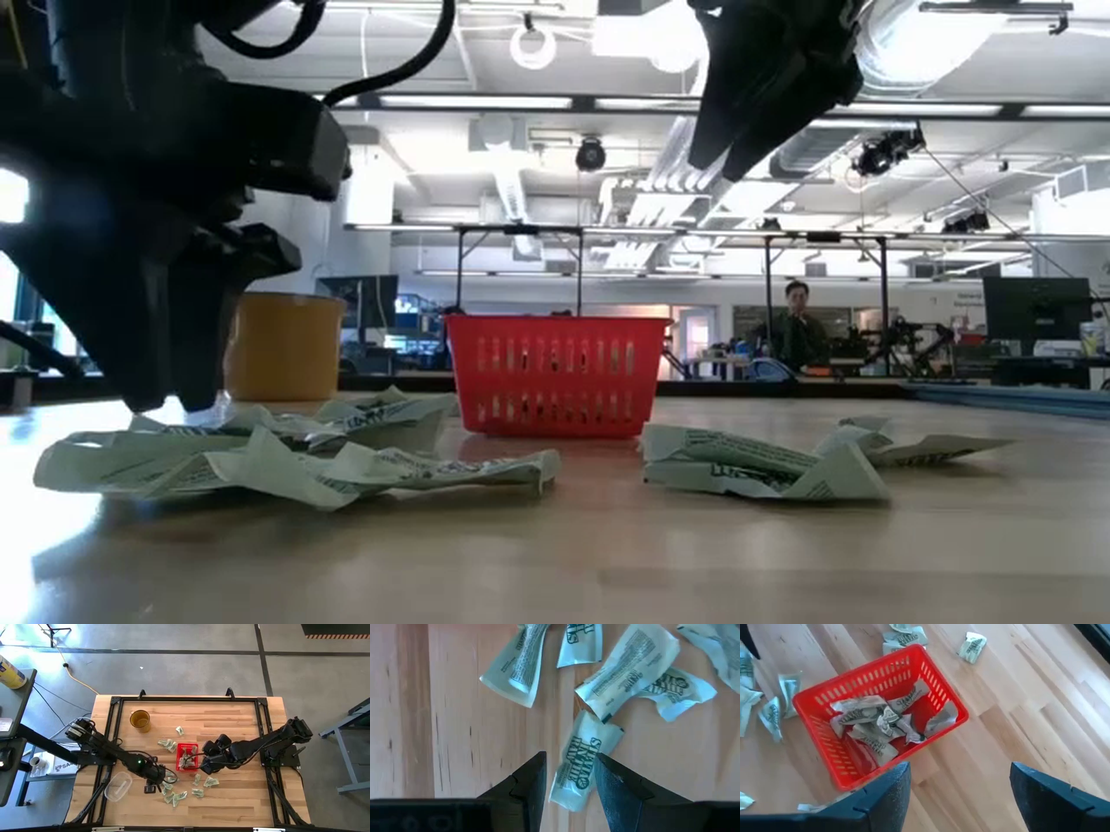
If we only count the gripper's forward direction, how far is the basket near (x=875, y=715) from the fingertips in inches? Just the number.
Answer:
5.9
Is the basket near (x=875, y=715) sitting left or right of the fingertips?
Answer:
left
